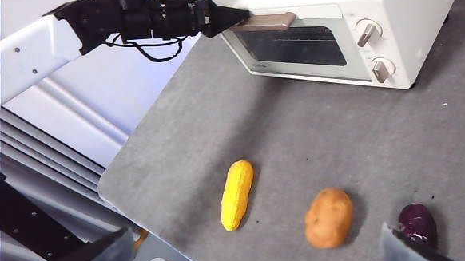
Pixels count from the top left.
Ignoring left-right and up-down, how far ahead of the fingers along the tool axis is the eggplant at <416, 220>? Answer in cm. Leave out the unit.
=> 28.0
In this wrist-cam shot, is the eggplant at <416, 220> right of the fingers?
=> Yep
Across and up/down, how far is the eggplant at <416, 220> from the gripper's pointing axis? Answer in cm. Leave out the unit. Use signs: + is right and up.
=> 19.3, -15.3
